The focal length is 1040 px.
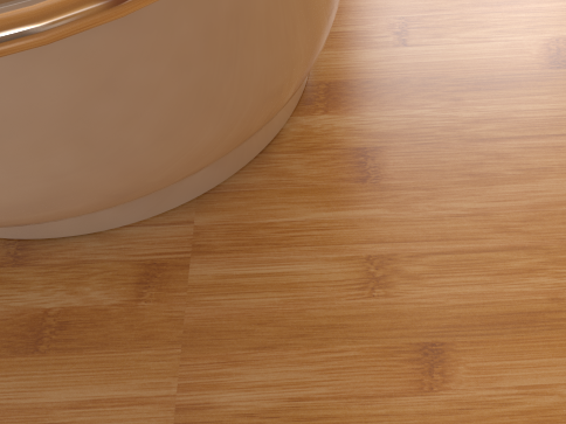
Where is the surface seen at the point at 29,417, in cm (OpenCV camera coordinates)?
(-29, 24, 127)

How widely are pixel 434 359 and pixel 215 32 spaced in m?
0.48

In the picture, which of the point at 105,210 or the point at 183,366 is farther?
the point at 105,210

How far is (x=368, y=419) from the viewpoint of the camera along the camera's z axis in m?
1.21

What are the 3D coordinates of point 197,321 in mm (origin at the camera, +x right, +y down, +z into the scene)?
(-106, 136, 1319)

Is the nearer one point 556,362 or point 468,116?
point 556,362

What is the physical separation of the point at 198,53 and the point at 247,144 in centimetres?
39

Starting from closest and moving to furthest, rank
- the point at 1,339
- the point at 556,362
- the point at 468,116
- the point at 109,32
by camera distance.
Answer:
the point at 109,32 < the point at 556,362 < the point at 1,339 < the point at 468,116

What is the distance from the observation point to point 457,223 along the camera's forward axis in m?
1.36

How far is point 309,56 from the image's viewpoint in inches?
49.4

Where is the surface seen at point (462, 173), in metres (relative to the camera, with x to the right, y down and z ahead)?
(0.25, -0.05, 1.41)

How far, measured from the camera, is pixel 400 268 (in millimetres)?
1332

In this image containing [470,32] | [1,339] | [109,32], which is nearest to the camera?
[109,32]

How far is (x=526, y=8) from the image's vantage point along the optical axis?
159 centimetres

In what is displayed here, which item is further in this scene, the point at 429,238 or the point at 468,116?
the point at 468,116

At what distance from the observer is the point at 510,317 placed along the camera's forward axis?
4.18 feet

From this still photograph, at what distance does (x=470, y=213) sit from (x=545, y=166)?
132 mm

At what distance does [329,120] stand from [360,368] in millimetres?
400

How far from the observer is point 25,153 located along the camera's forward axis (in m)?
1.07

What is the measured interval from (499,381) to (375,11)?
26.1 inches

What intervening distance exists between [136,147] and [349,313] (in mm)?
359

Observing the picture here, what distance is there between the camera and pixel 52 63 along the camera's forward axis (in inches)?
38.2

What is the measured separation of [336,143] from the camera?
4.82ft
